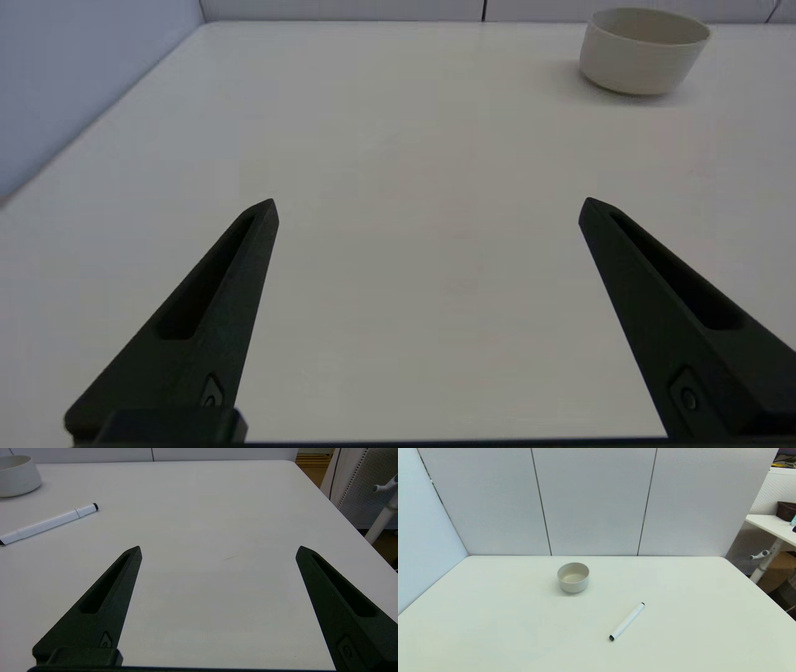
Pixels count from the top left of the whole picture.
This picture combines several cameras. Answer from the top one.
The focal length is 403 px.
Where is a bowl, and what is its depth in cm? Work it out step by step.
Pixel: (644, 50)
Edges: (584, 38), (693, 64)
Size in pixels = √((693 − 584)² + (64 − 38)²) = 112 px
Real size ≈ 10.5 cm
Depth = focal length × real size / size in pixels = 403 × 10.5 / 112 = 37.8 cm
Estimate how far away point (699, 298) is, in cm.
8.1
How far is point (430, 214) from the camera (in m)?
0.279
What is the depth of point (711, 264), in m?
0.246
